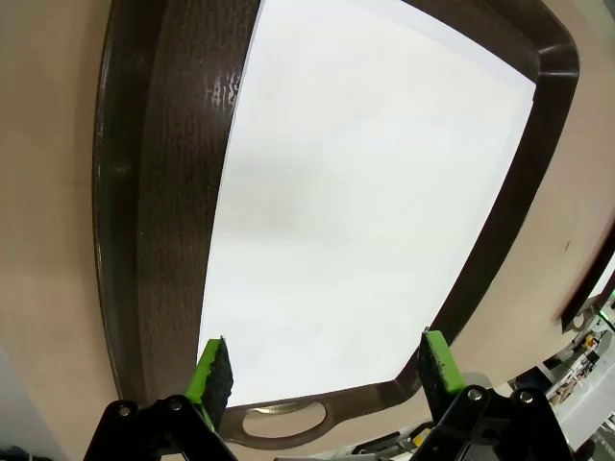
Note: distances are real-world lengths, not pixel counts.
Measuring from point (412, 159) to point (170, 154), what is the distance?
137mm

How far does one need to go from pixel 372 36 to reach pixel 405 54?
22 millimetres

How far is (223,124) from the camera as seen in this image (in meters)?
0.149

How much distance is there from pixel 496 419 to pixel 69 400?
0.284m

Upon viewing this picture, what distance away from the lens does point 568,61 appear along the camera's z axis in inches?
7.18

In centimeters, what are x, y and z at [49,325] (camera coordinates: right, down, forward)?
(-16.1, 5.7, 17.0)

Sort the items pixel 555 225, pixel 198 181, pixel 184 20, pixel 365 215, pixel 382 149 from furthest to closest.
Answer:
pixel 555 225 > pixel 365 215 > pixel 382 149 > pixel 198 181 > pixel 184 20

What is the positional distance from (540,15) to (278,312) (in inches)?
10.48

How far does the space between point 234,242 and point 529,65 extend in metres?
0.238

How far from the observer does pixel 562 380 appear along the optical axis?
1.738 m

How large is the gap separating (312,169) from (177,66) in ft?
0.279

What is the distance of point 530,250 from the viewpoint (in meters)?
0.336

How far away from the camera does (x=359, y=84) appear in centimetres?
16.2

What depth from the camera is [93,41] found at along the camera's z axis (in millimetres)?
111

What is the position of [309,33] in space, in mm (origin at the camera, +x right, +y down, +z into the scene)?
(2, -91, 140)

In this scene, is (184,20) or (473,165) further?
(473,165)

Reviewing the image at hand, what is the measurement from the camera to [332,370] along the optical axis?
0.943 feet

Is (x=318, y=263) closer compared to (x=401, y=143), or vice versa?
(x=401, y=143)

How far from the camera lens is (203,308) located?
19.8 cm

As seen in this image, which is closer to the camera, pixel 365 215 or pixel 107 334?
pixel 107 334

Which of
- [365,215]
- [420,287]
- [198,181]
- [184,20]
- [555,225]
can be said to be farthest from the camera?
[555,225]

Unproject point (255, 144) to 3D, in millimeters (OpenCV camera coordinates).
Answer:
(-24, -42, 159)

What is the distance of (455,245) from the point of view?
261 mm
